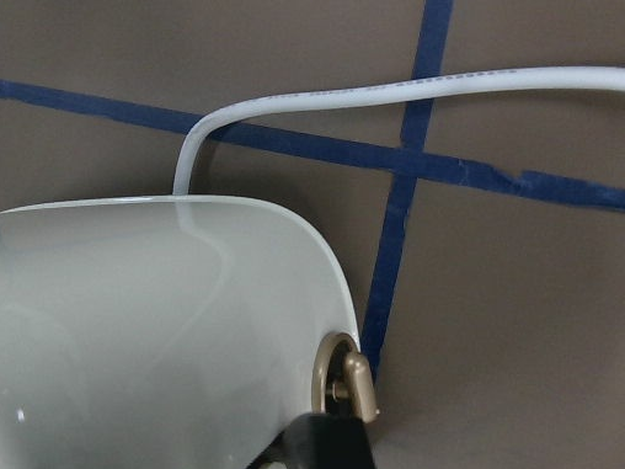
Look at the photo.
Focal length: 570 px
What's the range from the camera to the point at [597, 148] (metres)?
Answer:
0.198 m
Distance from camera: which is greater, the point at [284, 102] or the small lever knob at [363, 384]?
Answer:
The point at [284, 102]
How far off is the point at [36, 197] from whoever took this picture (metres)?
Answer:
0.309 m
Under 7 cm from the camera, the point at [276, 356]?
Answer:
No
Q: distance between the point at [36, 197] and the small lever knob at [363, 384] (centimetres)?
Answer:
21.5 cm
